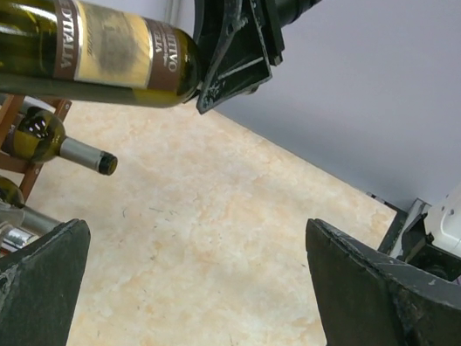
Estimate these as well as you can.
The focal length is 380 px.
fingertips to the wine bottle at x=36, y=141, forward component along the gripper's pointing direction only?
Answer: around 26.3 cm
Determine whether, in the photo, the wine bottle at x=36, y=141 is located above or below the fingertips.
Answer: above
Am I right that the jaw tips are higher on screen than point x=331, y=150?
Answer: no
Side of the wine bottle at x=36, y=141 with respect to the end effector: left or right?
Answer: left
